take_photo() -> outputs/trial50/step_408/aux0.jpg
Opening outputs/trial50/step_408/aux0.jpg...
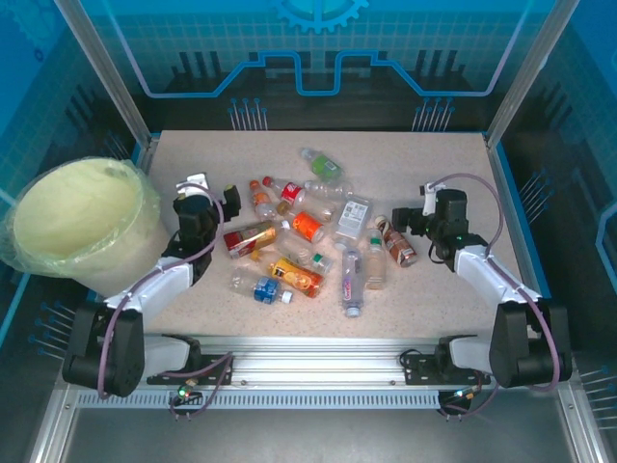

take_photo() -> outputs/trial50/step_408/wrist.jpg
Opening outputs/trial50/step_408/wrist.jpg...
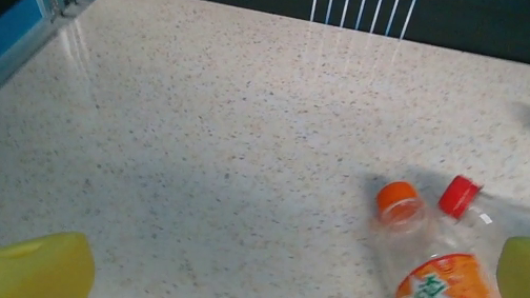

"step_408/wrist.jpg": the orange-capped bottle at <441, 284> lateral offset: right by 0.081 metres
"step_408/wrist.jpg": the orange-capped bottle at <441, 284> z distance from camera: 0.223 metres
